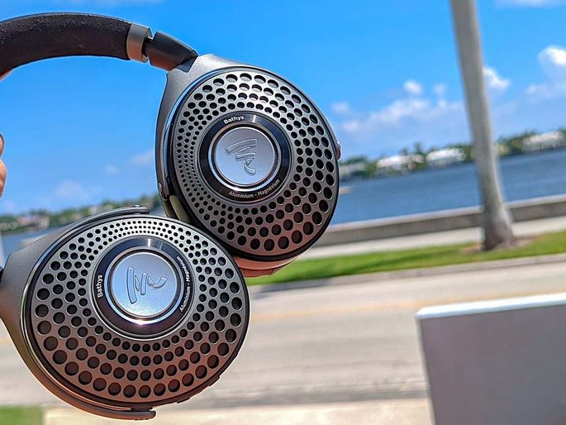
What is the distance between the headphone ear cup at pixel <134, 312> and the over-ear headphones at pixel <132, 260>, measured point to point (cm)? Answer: 2.2
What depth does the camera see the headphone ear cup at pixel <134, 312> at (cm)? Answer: 49.2
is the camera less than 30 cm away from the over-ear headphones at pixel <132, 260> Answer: nope
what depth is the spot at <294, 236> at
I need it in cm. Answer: 53.4
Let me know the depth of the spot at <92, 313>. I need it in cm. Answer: 49.1
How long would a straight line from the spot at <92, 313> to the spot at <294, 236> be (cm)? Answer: 9.6
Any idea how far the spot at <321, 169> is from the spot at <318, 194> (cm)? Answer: 1.2
